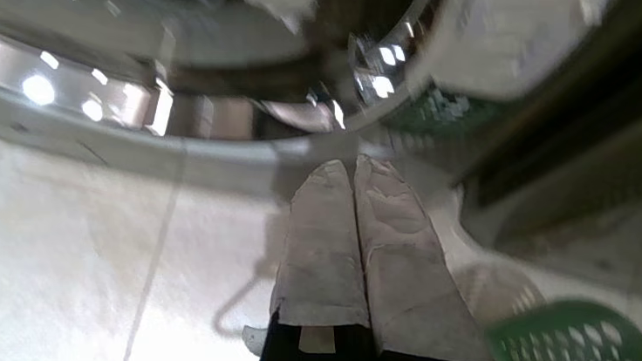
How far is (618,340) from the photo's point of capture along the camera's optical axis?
52.3cm

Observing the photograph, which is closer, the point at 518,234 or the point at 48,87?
the point at 48,87

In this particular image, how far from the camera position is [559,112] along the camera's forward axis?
488mm

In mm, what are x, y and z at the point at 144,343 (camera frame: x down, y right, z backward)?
(224, -243, -764)

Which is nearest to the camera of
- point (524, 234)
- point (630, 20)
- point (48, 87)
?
point (630, 20)

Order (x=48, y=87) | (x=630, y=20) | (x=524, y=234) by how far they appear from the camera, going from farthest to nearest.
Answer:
(x=524, y=234) → (x=48, y=87) → (x=630, y=20)

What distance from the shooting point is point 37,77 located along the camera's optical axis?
51.3 centimetres

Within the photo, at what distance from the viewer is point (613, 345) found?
1.762 ft

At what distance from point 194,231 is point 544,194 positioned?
470 mm

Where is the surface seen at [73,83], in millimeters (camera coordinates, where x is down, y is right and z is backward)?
(-90, -229, -520)

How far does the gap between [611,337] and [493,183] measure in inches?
8.36

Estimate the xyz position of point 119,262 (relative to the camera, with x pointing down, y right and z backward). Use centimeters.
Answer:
(11.5, -28.6, -78.8)

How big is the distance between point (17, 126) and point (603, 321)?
0.672 m

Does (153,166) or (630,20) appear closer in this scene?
(630,20)

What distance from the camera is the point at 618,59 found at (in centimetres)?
38.5

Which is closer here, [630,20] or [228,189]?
[630,20]

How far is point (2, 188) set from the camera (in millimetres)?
806

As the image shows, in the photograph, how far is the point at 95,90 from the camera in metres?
0.525

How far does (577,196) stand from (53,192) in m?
0.684

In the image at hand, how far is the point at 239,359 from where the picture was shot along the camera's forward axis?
2.506 feet

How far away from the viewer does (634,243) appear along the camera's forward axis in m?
0.593

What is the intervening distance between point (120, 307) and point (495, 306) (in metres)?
0.522

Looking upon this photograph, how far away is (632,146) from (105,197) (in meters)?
0.667
